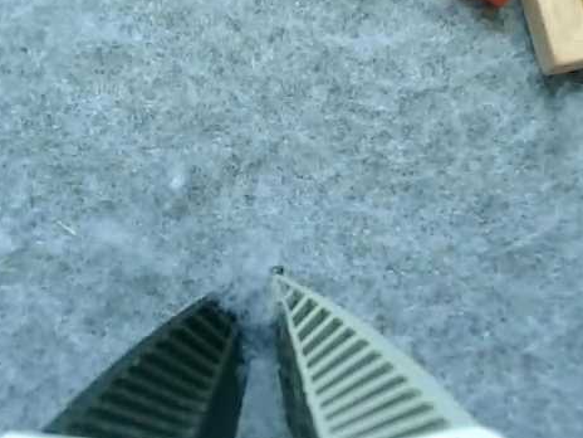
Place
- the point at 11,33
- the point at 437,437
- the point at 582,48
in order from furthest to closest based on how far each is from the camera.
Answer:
1. the point at 11,33
2. the point at 582,48
3. the point at 437,437

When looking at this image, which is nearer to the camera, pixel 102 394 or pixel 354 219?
pixel 102 394

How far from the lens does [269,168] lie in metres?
0.134

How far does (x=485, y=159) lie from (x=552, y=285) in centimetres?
3.1

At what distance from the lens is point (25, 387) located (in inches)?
5.38

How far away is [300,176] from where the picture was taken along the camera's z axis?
133 mm

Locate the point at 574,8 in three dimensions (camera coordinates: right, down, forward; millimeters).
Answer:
(62, -46, 122)

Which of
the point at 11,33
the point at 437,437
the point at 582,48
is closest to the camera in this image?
the point at 437,437

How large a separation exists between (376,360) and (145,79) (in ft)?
0.287

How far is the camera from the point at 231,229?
5.27 inches

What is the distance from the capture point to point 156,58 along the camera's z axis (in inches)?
5.45

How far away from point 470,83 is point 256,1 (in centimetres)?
5.5

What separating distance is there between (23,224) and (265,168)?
6.1 centimetres

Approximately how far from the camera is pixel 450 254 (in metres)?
0.129

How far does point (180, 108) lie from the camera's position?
137 millimetres

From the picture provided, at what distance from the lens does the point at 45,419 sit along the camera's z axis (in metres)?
0.136

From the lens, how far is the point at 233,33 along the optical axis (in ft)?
0.449

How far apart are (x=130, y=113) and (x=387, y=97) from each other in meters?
0.062

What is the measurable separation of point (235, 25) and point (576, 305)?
101 mm

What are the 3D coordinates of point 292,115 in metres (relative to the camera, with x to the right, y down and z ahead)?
(0.000, -0.025, 0.134)

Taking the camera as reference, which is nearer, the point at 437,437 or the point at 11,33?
the point at 437,437

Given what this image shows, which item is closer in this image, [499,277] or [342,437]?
[342,437]

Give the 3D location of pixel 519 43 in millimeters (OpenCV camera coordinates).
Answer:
(53, -41, 131)
